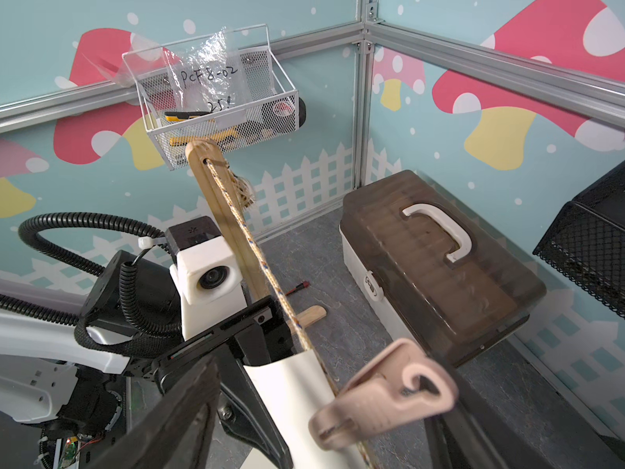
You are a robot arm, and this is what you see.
* **the point at (586,276) distance from viewpoint (mm):** 241
* **the point at (601,422) range from camera (mm):** 457
* **shallower of the point at (552,149) and the point at (278,429):** point at (278,429)
* **depth to the point at (517,99) (mm):** 392
